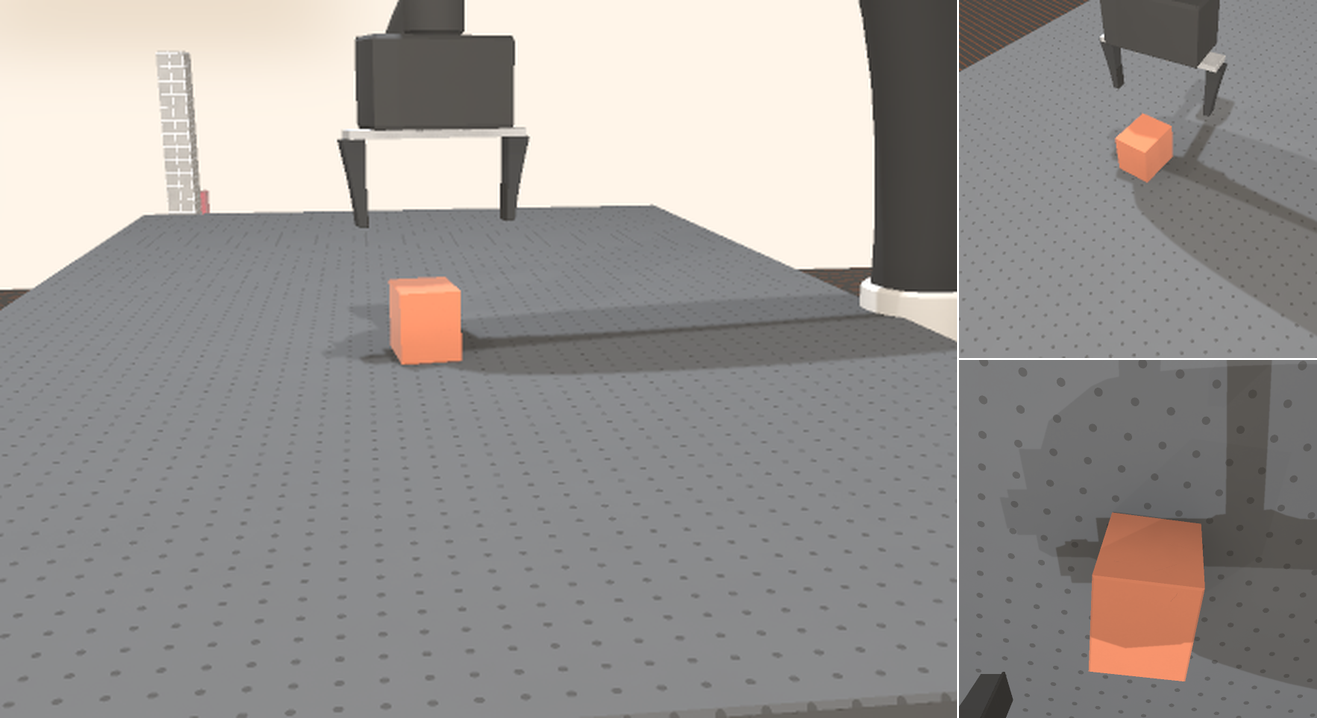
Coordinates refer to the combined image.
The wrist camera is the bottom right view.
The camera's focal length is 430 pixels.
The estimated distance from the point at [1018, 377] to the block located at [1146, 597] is 98 millimetres.
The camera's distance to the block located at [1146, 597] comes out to 158 millimetres.
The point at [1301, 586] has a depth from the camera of 209 millimetres.
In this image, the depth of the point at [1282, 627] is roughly 224 millimetres.
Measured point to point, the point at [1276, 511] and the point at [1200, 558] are 46 millimetres apart.
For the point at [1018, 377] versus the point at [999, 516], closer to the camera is the point at [1018, 377].
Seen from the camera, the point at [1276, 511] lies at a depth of 188 millimetres.
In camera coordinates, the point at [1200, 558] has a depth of 171 millimetres.
